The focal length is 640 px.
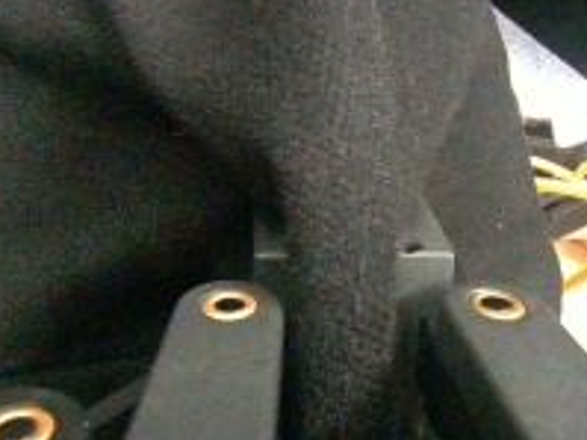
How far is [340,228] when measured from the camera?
0.080 metres

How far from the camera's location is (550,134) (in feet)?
1.673

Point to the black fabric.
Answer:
(334, 228)

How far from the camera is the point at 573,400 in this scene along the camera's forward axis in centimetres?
6.2

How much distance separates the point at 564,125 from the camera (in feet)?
1.627

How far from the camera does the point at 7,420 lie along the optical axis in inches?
2.38

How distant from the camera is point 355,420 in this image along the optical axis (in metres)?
0.078
